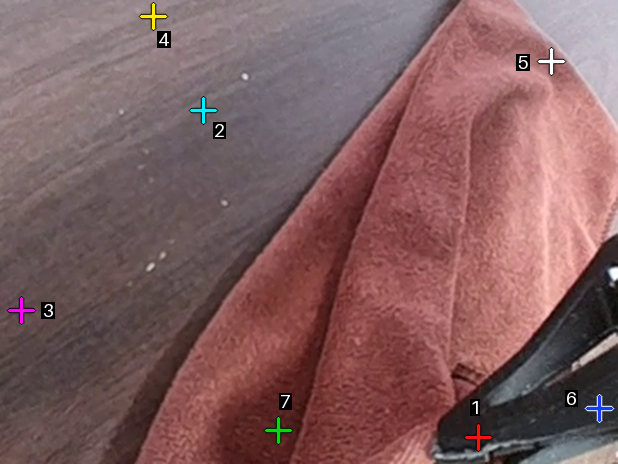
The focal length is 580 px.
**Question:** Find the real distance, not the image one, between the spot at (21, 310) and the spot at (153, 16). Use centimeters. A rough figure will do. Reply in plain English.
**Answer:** Best guess: 11 cm.

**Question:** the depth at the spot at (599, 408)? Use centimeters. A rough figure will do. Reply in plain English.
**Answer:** 11 cm, roughly.

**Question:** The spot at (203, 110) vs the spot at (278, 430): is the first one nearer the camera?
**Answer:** no

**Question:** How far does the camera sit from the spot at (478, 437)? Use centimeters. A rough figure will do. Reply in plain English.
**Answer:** Somewhere near 13 cm.

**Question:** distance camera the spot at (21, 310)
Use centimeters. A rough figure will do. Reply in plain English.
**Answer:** Looks like 14 cm.

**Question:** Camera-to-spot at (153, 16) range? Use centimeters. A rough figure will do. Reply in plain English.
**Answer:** Around 19 cm.

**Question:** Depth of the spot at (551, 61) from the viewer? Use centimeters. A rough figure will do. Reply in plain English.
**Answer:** It's roughly 31 cm from the lens.

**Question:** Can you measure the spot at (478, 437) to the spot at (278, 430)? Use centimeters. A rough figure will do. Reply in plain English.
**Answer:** roughly 6 cm

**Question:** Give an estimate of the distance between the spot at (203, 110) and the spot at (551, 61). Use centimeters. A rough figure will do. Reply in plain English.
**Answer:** About 22 cm apart.

